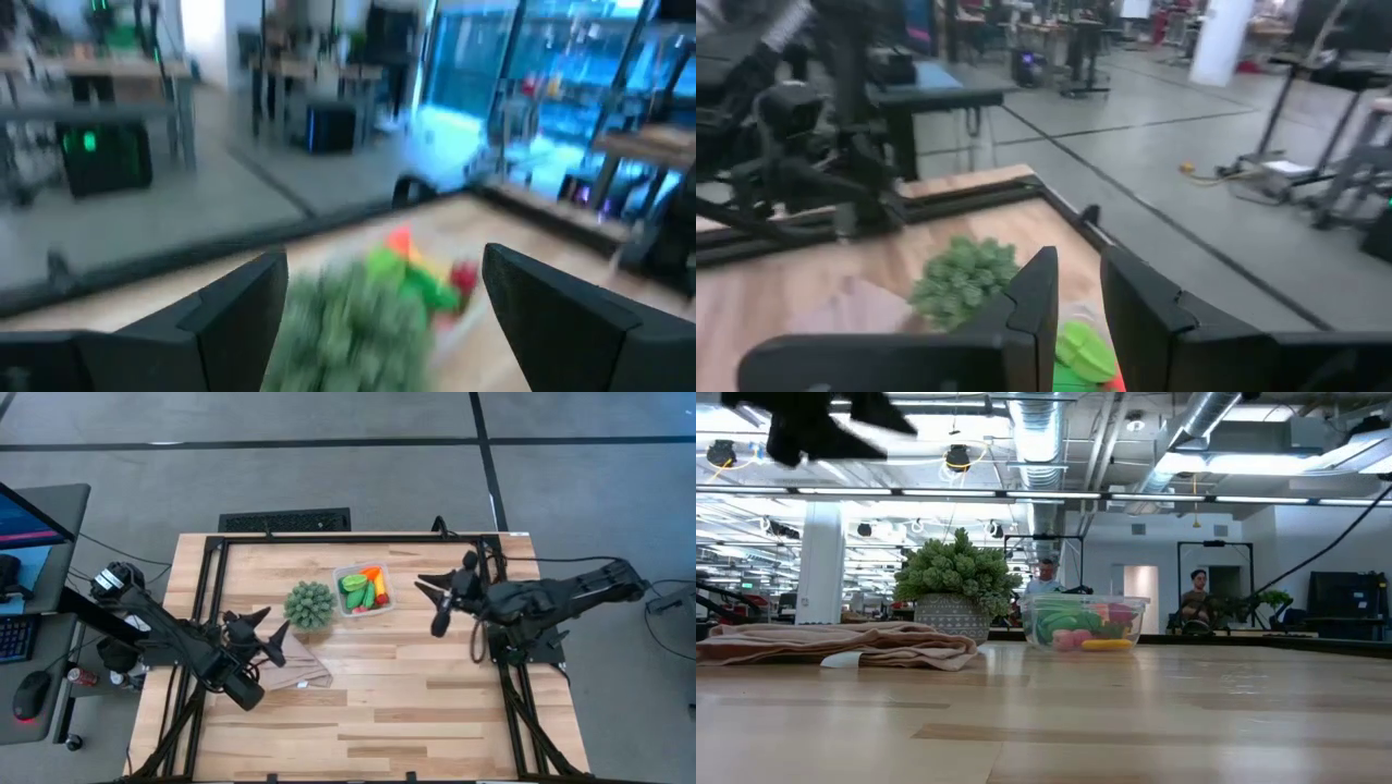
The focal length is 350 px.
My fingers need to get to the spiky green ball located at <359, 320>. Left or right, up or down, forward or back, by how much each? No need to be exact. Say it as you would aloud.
one centimetre to the left; nine centimetres down; nine centimetres forward

